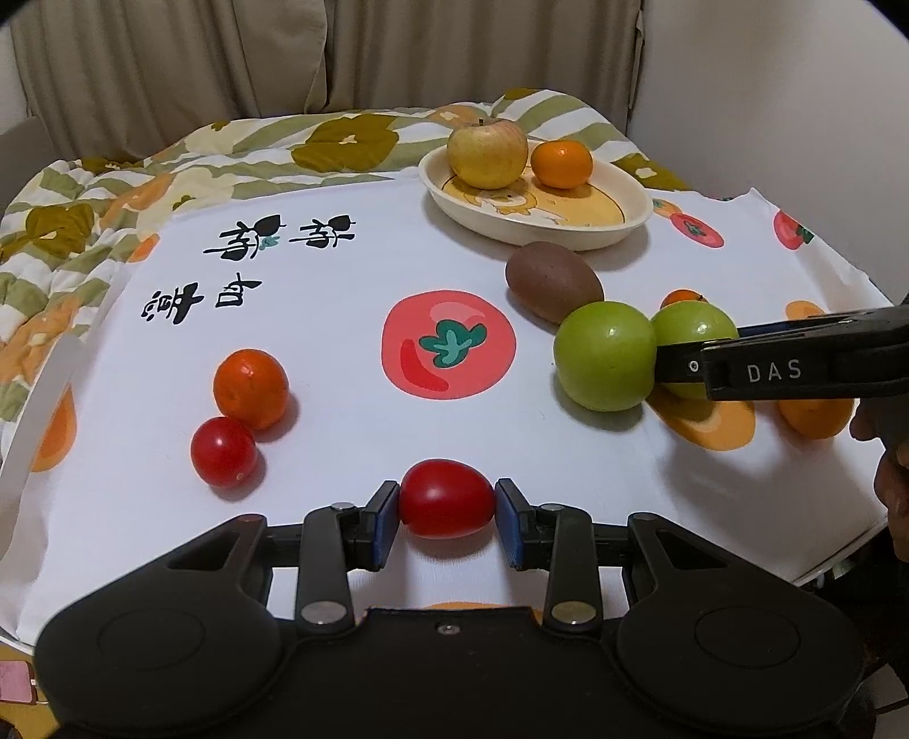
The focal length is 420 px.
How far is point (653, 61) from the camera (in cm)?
94.2
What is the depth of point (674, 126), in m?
0.984
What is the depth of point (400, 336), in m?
0.239
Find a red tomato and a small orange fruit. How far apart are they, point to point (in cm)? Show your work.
Red tomato: at (446, 498), depth ~ 13.7 cm
Small orange fruit: at (250, 381), depth ~ 17.6 cm
Offset in the image plane ~ 9.7 cm
Depth offset = 17.6 - 13.7 = 3.9 cm
Straight-line distance = sqrt(offset in the image plane**2 + depth offset**2) = sqrt(9.7**2 + 3.9**2) = 10.5 cm
